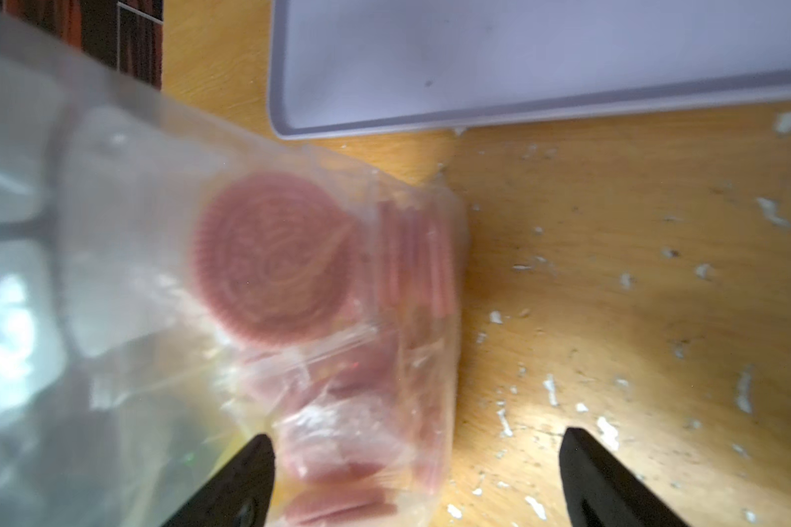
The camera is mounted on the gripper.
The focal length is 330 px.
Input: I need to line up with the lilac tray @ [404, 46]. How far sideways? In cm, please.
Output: 0.6 to the left
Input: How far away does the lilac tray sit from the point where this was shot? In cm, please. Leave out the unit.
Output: 19.2
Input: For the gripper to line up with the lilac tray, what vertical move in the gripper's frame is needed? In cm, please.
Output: 10.5 up
